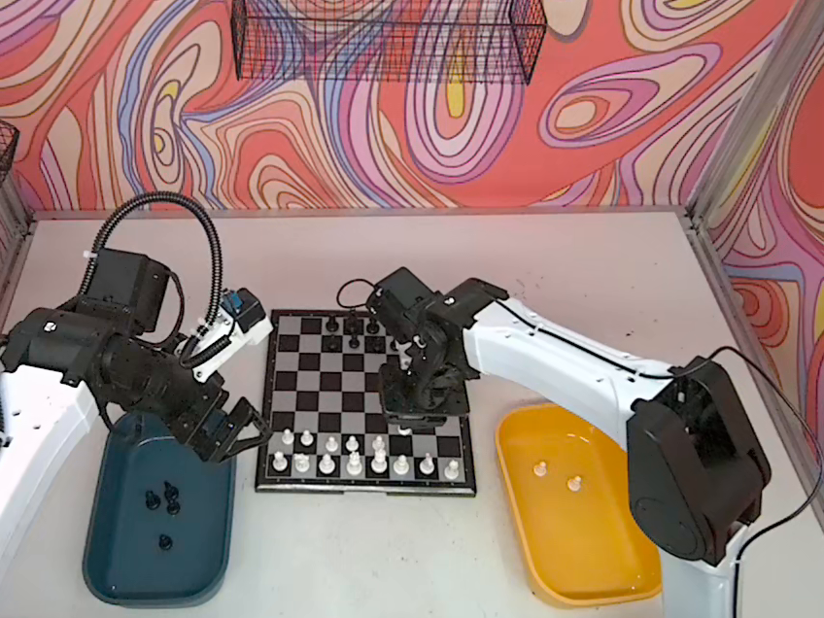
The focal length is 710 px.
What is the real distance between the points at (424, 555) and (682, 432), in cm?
45.0
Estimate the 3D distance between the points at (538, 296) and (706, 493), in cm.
64.1
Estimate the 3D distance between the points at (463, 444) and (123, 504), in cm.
44.4
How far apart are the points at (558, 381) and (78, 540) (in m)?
0.568
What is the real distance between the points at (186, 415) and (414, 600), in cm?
38.8
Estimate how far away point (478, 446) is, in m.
0.963
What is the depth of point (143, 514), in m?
0.889
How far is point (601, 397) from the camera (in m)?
0.551
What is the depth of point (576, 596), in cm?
77.5
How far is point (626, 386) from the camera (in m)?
0.544
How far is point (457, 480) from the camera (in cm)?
91.2
